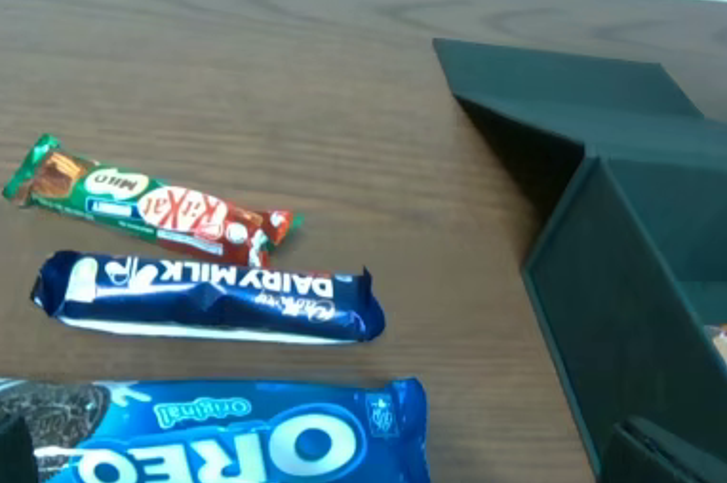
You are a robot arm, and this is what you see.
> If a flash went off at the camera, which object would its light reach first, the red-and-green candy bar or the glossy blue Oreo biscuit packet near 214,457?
the glossy blue Oreo biscuit packet
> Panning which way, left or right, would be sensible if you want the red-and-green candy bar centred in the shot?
left
